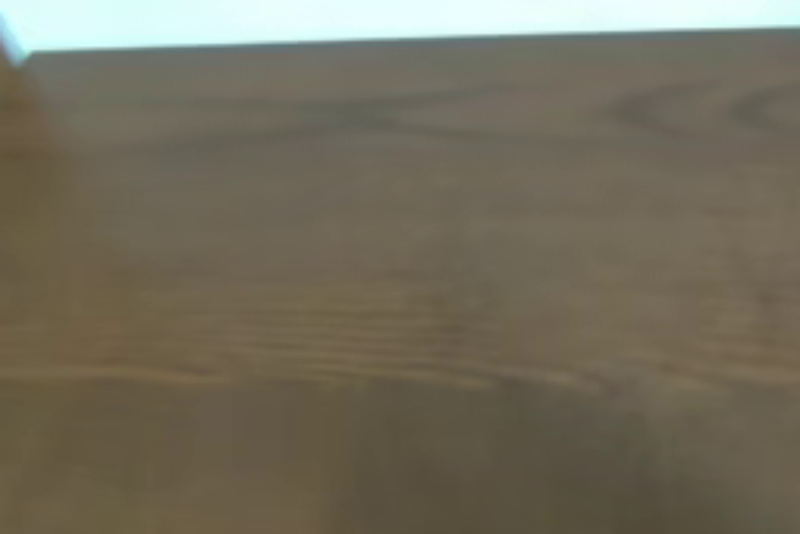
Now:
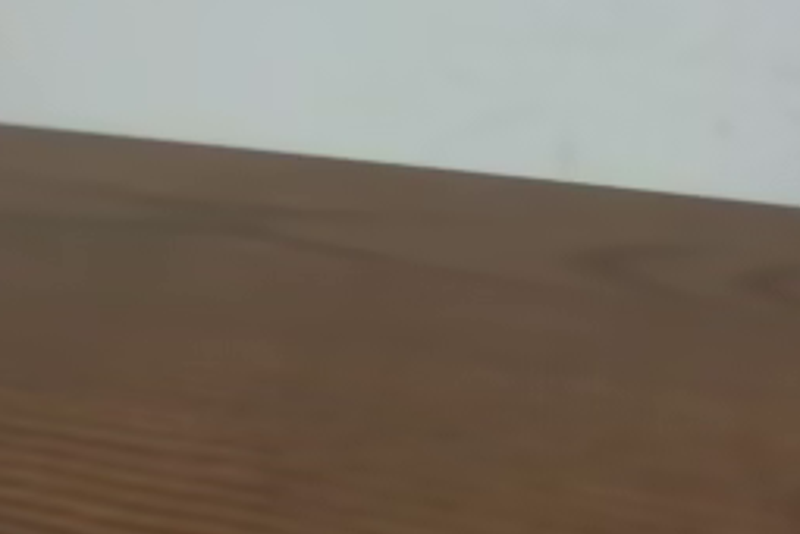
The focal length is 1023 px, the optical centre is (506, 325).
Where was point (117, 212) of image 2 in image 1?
[277, 121]
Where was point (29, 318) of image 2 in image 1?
[259, 228]
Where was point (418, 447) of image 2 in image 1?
[530, 286]
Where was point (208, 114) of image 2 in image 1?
[314, 17]
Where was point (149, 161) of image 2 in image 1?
[281, 66]
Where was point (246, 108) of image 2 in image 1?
[342, 9]
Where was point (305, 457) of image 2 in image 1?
[465, 304]
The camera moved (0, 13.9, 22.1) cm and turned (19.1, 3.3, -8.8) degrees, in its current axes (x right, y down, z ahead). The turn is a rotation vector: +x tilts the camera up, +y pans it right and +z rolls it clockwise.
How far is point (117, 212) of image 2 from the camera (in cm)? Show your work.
In image 1: (277, 121)
Lens distortion: small
Without the rotation = (277, 121) rotated by (-19.1, -3.3, 8.8) degrees = (226, 427)
Parallax in y = 427 − 212 = 215 px
Pixels from centre = 427 − 325 = 102 px
Depth = (focal length × move down − pixels from centre × move ahead) / parallax = (1023 × 13.9 − 102 × 22.1) / 215 = (14219.7 − 2254.2) / 215 = 11965.5 / 215 = 55.7 cm
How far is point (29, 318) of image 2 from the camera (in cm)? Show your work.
In image 1: (259, 228)
Lens distortion: small
Without the rotation = (259, 228) rotated by (-19.1, -3.3, 8.8) degrees = (182, 531)
Parallax in y = 531 − 318 = 213 px
Pixels from centre = 531 − 325 = 206 px
Depth = (focal length × move down − pixels from centre × move ahead) / parallax = (1023 × 13.9 − 206 × 22.1) / 213 = (14219.7 − 4552.6) / 213 = 9667.1 / 213 = 45.4 cm
